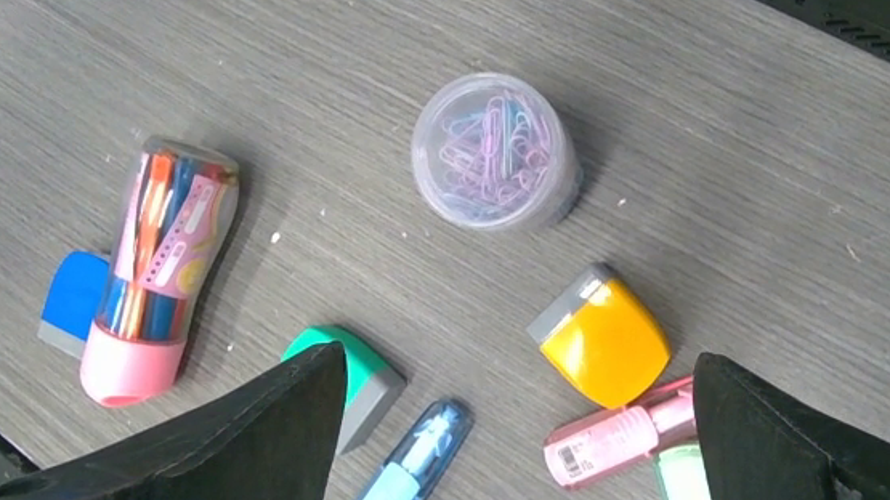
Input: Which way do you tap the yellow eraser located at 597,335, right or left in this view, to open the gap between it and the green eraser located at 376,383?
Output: Right
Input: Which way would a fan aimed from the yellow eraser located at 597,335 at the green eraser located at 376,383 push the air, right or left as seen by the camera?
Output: Left
